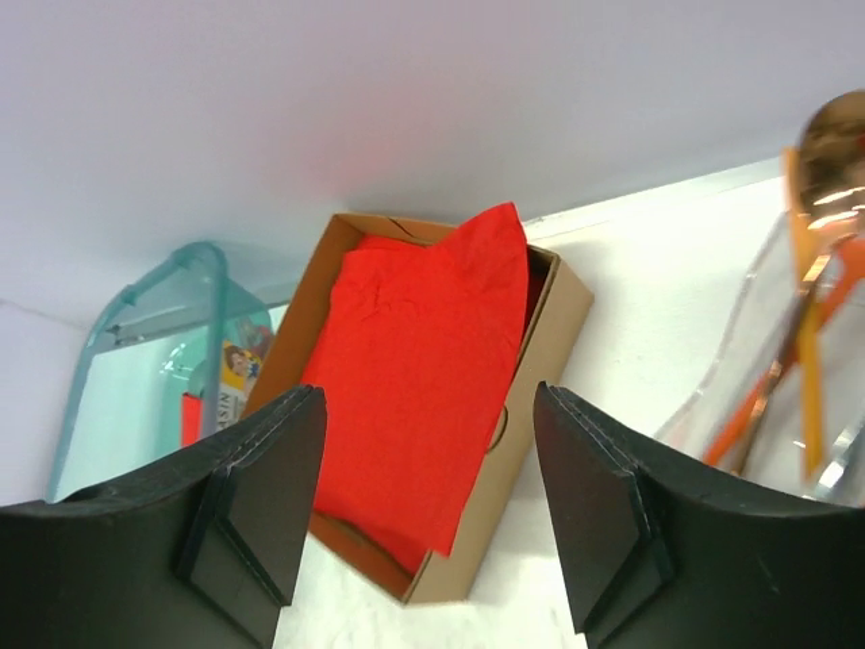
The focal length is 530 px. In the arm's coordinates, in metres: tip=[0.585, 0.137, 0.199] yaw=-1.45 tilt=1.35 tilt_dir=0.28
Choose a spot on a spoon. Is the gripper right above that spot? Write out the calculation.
Spoon: at (830, 175)
Spot straight below the gripper: (631, 478)
Offset right in the image ≈ 0.118 m
Offset up in the image ≈ 0.093 m
Image right, in the arm's axes = (cos(yaw), sin(yaw)) = (cos(-1.45), sin(-1.45)) = (0.121, -0.993)
Image up, in the arm's axes = (-sin(yaw), cos(yaw)) = (0.993, 0.121)
Move = offset right × image right + offset up × image up = 0.118 × (0.121, -0.993) + 0.093 × (0.993, 0.121) = (0.107, -0.106) m
New position = tip + move = (0.585, 0.137) + (0.107, -0.106) = (0.692, 0.031) m
Length of the move = √(0.107² + (-0.106)²) = 0.151 m
Lined up (within 0.02 m)? 0.151 ≥ 0.02, so no
